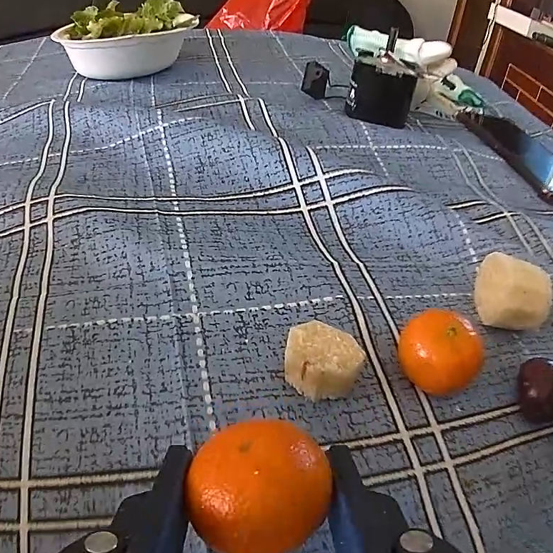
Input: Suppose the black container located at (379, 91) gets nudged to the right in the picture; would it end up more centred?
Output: no
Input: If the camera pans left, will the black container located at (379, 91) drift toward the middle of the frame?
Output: no
